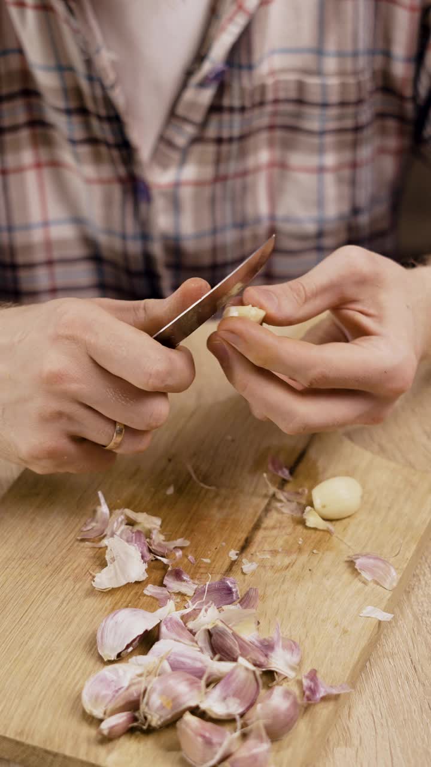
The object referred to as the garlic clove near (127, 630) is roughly 3.2 cm long.
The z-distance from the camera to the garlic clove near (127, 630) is 42.1 cm.
